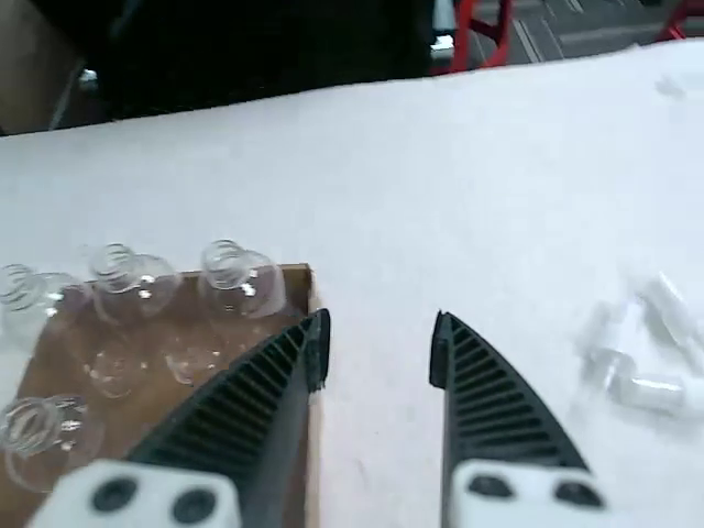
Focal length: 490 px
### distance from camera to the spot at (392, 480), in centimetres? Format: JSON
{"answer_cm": 28.1}

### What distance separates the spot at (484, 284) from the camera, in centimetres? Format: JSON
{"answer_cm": 35.2}

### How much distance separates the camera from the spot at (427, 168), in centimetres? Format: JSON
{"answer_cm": 43.0}

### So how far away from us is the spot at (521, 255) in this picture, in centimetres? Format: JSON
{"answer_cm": 36.5}

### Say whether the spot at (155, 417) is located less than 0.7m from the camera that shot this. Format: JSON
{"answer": true}

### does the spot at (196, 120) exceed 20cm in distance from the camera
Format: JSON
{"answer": true}

